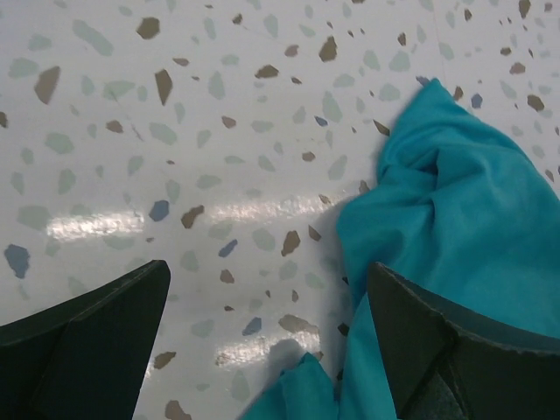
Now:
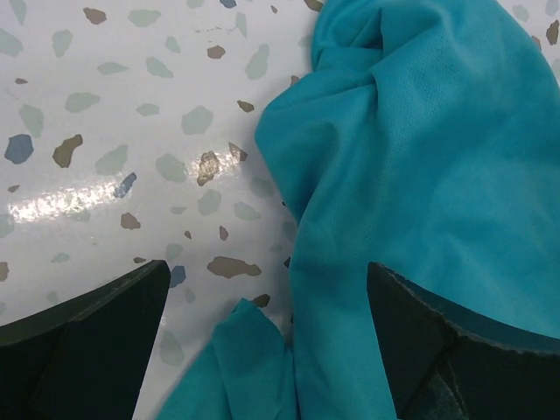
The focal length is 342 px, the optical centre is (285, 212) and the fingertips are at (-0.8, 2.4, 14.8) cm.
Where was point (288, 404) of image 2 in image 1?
out of view
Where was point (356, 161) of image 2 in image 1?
[411, 258]
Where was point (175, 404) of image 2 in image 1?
out of view
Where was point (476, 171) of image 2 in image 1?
[499, 276]
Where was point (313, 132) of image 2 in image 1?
[383, 233]
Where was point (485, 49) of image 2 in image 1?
[514, 190]
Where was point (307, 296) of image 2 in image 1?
[357, 358]
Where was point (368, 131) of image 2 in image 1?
[423, 237]
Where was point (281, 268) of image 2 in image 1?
[334, 331]
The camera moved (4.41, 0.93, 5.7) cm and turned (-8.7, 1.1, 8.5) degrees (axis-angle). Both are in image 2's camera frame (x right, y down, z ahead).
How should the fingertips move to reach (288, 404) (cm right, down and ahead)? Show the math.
Same point in image 1: out of view, so can't triangulate
Estimated depth: about 18.2 cm
Right of the camera = (x - centre x) * depth / focal length = (288 - 285) * 18.2 / 342 = 0.2 cm
Down from the camera = (y - centre y) * depth / focal length = (404 - 212) * 18.2 / 342 = 10.2 cm
Offset = (right, down, depth) - fingertips = (0.2, 10.2, 18.2) - (-0.8, 2.4, 14.8) = (1.0, 7.8, 3.4) cm
Between the fingers? no
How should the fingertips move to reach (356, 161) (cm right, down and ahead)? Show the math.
Same point in image 1: (411, 258)
Lens distortion: small
With the camera's turn undone = (411, 258) rotated by (8.7, -1.1, -8.5) degrees = (405, 187)
Shift in x = 405 - 356 = 49 px
Pixels from centre = 405 - 285 = 120 px
Depth = (focal length * move right - pixels from centre * move ahead) / shift = (342 * 4.41 - 120 * 5.7) / 49 = (1508.22 - 684) / 49 = 824.22 / 49 = 16.8 cm
Right of the camera = (x - centre x) * depth / focal length = (356 - 285) * 16.8 / 342 = 3.5 cm
Down from the camera = (y - centre y) * depth / focal length = (161 - 212) * 16.8 / 342 = -2.5 cm
Offset = (right, down, depth) - fingertips = (3.5, -2.5, 16.8) - (-0.8, 2.4, 14.8) = (4.3, -4.9, 2.0) cm
Between the fingers? no
